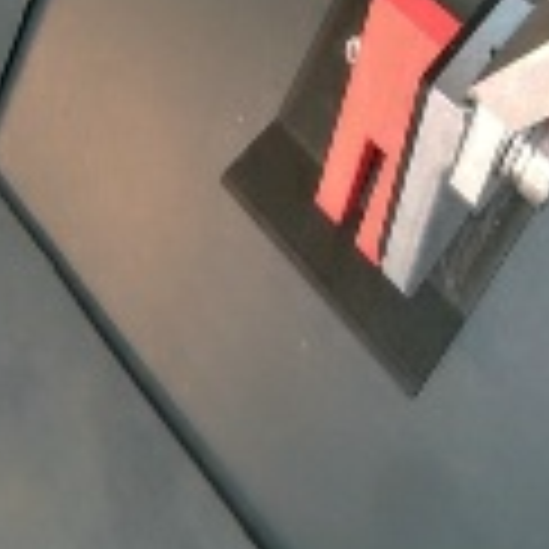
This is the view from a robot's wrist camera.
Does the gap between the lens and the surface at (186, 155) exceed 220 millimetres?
Yes
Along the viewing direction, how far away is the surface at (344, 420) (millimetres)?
374 millimetres
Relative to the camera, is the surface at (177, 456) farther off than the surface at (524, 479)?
Yes
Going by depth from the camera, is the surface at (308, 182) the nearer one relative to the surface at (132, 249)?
Yes
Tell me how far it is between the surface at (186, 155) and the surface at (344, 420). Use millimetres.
139 millimetres
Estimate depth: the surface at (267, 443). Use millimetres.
395 millimetres
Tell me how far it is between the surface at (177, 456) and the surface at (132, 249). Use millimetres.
95 millimetres
